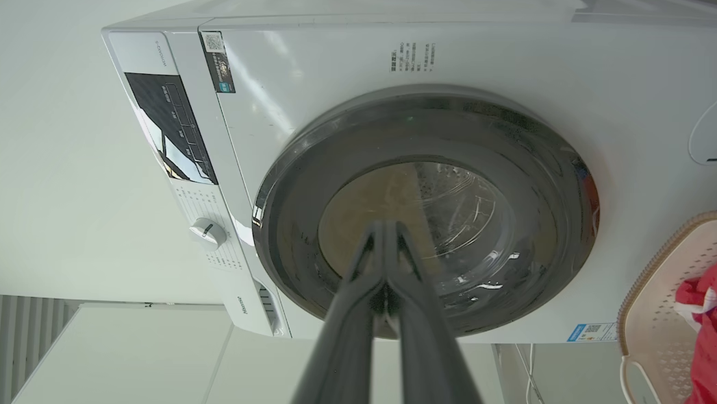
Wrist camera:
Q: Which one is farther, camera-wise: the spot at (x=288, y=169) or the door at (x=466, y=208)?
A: door at (x=466, y=208)
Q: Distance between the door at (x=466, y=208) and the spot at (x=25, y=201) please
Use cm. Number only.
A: 161.0
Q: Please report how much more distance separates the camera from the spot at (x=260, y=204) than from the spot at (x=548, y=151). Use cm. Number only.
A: 7.8
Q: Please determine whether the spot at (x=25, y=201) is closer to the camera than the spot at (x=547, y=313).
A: nope
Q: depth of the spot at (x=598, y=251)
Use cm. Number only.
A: 51.0
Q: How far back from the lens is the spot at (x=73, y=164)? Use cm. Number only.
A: 118.1
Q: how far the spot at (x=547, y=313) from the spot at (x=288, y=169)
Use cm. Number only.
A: 55.0
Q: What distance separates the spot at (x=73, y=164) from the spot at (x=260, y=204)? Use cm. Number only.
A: 112.1
